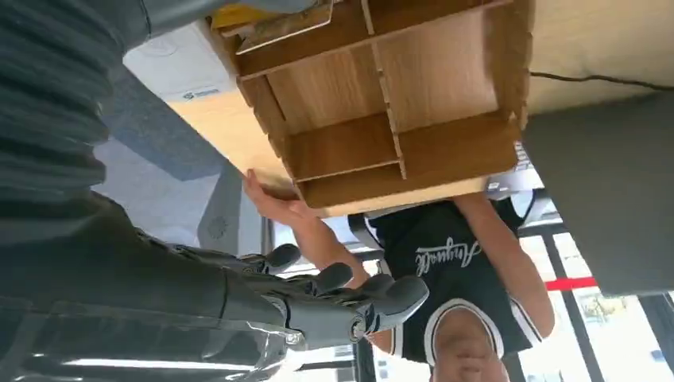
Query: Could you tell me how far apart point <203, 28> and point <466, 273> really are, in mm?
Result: approx 807 mm
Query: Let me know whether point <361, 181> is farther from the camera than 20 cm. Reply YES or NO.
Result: YES.
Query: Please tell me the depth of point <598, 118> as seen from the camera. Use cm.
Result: It's about 44.5 cm away.
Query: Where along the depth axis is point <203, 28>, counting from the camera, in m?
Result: Around 0.274 m.
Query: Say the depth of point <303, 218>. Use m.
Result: That's 0.595 m.
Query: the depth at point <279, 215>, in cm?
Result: Roughly 58.6 cm.
